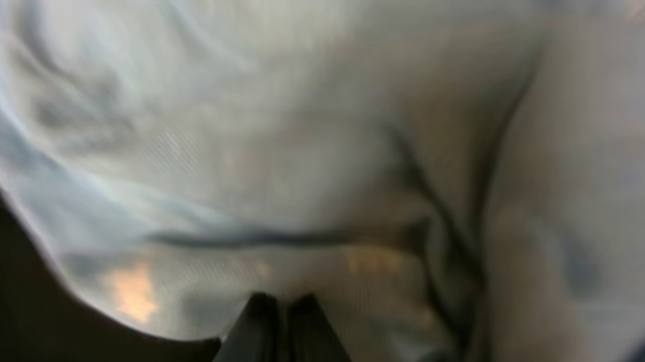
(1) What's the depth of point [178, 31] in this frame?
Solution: About 98 mm.
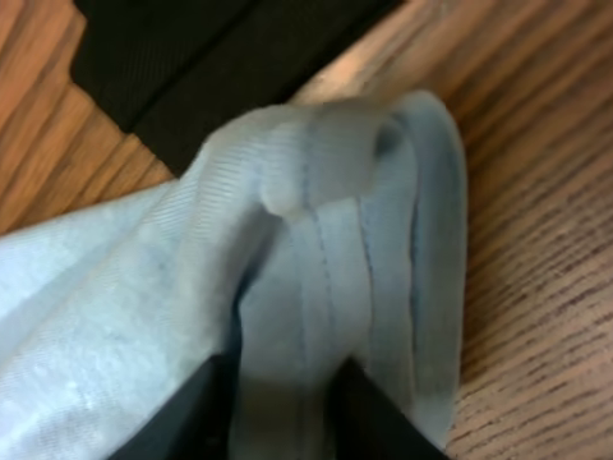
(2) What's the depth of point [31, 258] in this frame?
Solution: About 107 mm.
